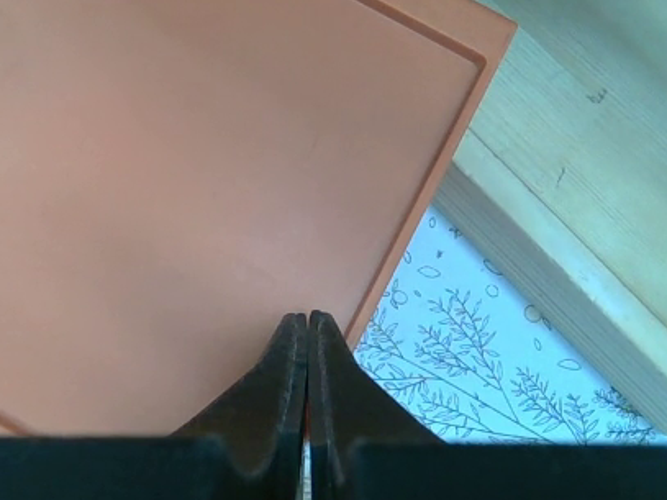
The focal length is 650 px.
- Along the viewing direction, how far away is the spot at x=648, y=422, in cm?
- about 30.8 centimetres
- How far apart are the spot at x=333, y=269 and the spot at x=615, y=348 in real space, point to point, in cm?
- about 17.3 centimetres
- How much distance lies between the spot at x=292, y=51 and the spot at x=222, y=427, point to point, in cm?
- about 10.5 centimetres
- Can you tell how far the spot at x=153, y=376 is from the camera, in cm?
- about 14.8 centimetres
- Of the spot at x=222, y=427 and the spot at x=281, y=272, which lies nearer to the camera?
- the spot at x=222, y=427
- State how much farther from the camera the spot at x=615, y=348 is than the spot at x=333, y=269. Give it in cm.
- about 12.0 centimetres
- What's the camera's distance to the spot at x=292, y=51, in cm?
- about 15.9 centimetres
